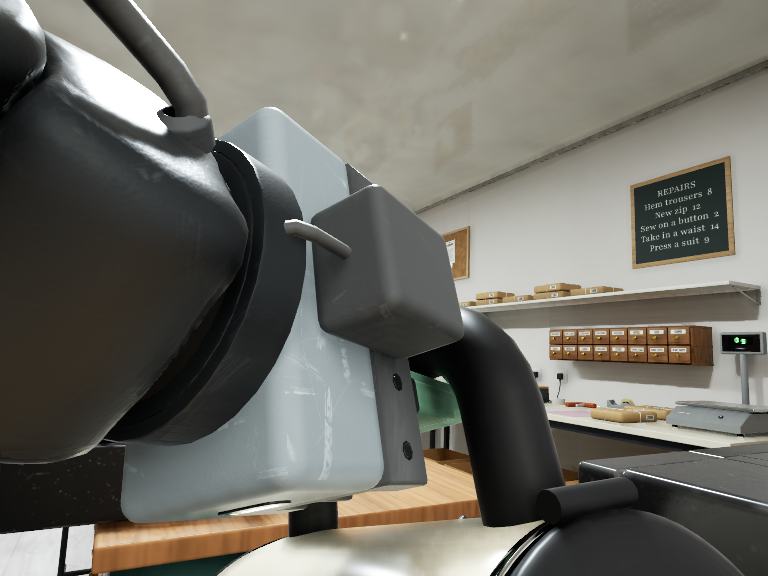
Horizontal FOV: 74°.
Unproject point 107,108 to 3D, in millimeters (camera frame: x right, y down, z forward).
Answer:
(-42, -27, 77)

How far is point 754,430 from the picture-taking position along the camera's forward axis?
1.98m

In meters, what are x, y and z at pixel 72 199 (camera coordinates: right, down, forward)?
(-0.042, -0.012, 0.068)

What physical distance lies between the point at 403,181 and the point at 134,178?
4311mm

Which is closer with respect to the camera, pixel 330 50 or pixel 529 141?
pixel 330 50

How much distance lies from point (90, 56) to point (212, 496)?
0.09 m

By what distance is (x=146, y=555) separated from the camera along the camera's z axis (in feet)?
1.97

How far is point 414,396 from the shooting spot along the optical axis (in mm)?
152

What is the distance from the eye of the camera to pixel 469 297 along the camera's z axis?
4274 millimetres

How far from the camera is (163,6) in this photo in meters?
2.18

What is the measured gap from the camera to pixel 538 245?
142.67 inches

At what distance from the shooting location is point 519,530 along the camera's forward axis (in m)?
0.12

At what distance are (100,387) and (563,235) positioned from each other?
3591mm

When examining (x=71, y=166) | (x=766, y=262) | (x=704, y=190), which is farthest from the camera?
(x=704, y=190)

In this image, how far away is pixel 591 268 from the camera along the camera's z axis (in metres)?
3.20

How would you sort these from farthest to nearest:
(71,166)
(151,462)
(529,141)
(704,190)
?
1. (529,141)
2. (704,190)
3. (151,462)
4. (71,166)

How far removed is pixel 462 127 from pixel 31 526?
3071 mm

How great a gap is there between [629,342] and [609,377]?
14.87 inches

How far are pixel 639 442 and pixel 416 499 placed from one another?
1663mm

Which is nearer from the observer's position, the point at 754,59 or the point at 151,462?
the point at 151,462

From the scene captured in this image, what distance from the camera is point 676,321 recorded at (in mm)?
2687

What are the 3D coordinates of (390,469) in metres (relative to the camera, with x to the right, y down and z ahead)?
(0.002, 0.042, 0.119)

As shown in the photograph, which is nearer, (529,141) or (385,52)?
(385,52)
